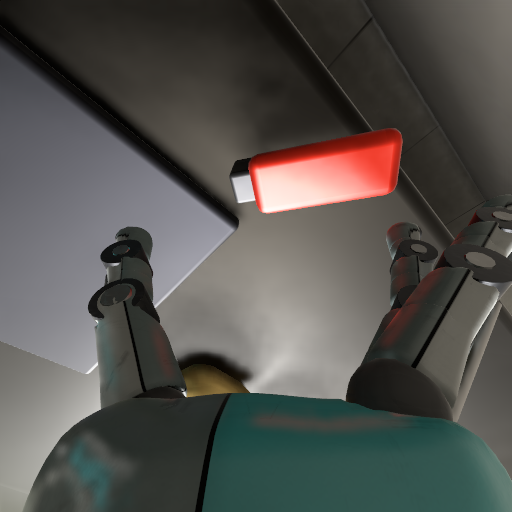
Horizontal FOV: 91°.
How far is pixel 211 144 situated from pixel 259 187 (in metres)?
0.073

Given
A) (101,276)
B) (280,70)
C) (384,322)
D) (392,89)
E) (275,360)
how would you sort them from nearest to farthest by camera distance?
(384,322) → (280,70) → (101,276) → (275,360) → (392,89)

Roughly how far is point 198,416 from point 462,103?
90.2 cm

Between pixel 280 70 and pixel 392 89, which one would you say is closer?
pixel 280 70

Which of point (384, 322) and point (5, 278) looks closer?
point (384, 322)

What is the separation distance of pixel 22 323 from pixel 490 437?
2.632 ft

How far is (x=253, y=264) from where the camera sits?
257 millimetres

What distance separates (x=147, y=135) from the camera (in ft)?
0.616

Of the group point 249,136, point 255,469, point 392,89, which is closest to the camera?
point 255,469

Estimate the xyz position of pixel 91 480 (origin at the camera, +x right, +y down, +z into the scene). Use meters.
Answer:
(-0.021, 0.028, 0.032)

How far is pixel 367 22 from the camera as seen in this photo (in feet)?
2.332

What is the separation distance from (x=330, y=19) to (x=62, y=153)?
871mm

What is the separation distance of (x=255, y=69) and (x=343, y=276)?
0.195 meters

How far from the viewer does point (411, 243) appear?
100 mm

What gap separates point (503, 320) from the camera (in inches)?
11.37

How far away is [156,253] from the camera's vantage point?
0.759 feet

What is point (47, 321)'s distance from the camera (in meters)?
0.302

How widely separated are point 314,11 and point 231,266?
0.846 m

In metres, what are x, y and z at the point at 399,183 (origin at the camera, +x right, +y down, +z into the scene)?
(0.115, -0.058, 0.201)

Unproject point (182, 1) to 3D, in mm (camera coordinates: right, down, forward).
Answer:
(-42, -146, 144)

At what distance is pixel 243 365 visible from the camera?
0.373m

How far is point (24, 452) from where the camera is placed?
702 mm

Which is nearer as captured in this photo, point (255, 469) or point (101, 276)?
point (255, 469)
